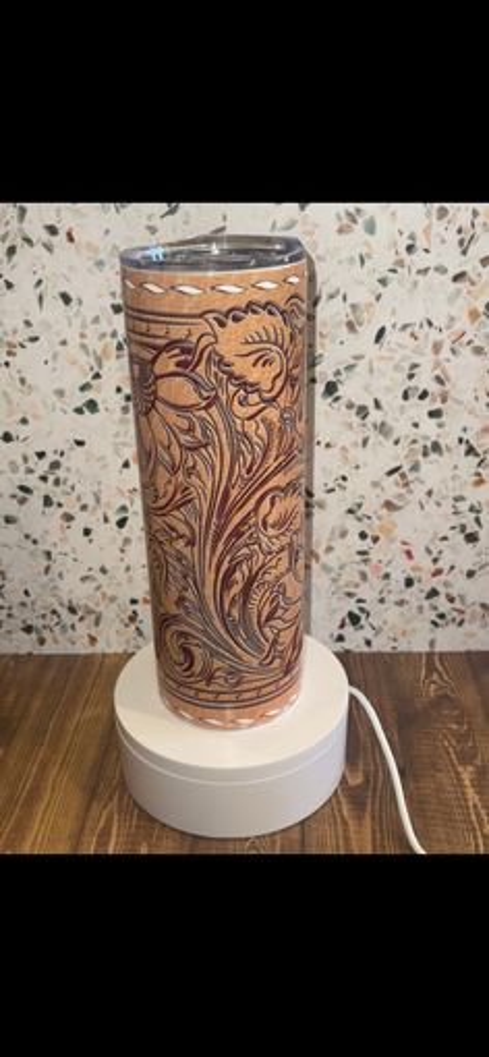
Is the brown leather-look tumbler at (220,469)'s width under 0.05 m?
no
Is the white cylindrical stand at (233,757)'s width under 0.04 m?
no
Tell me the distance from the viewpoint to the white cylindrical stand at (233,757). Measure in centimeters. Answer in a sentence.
From the viewpoint of this photo, the white cylindrical stand at (233,757) is 53.1 cm away.
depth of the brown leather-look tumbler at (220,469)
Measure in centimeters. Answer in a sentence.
The brown leather-look tumbler at (220,469) is at a depth of 49.4 cm.
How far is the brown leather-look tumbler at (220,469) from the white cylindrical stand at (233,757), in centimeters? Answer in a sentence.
The distance separating the brown leather-look tumbler at (220,469) and the white cylindrical stand at (233,757) is roughly 13.2 cm.
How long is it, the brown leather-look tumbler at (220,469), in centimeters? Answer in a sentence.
End to end, the brown leather-look tumbler at (220,469) spans about 20.6 cm.
